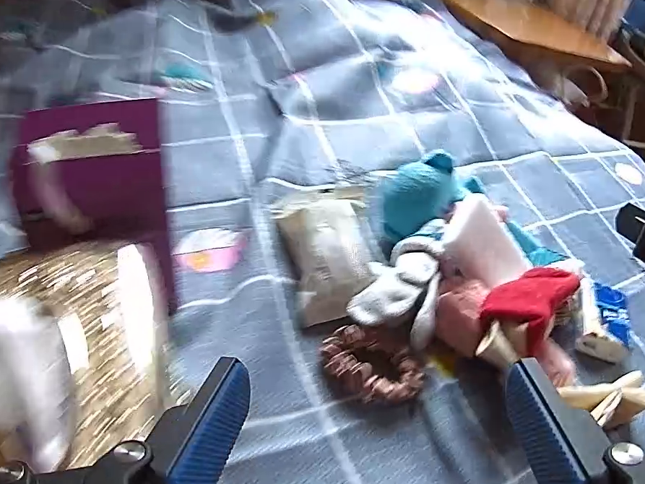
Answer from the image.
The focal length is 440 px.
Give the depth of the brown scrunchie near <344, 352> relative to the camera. 29.9 centimeters.
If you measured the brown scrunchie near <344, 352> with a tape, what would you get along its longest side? 7.3 centimeters.
